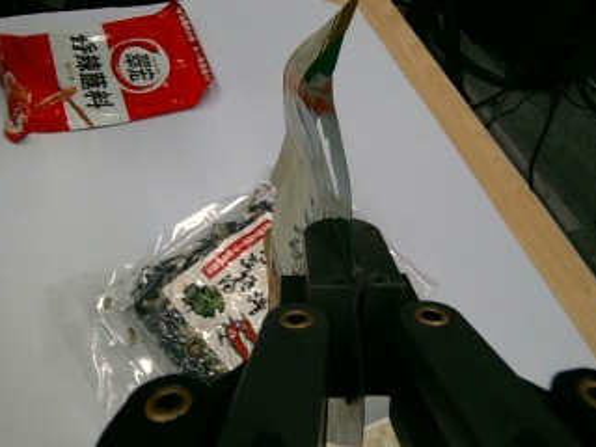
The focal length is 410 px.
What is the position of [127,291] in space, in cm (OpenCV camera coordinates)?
(-14.1, 5.6, 33.4)

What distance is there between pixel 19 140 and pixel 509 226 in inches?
20.22

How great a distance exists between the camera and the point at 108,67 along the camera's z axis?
0.46 metres

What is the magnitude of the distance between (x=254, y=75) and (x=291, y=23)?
0.377 feet

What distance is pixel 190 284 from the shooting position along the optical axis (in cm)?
33.4

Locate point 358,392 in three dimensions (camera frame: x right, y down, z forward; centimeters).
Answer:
(1.2, 3.3, 8.0)

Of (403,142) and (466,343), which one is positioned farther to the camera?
(403,142)

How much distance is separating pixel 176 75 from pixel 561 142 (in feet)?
4.89

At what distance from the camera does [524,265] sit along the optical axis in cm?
39.8

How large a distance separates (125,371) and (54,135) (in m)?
0.25

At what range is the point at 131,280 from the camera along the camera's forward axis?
1.112 feet

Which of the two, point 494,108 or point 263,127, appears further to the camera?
point 494,108

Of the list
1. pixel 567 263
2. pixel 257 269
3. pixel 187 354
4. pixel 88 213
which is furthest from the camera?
pixel 567 263

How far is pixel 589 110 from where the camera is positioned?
5.115ft

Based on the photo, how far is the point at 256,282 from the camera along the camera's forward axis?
34.1 centimetres

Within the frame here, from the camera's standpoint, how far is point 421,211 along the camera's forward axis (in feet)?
1.36

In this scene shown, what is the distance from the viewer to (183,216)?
0.38 m
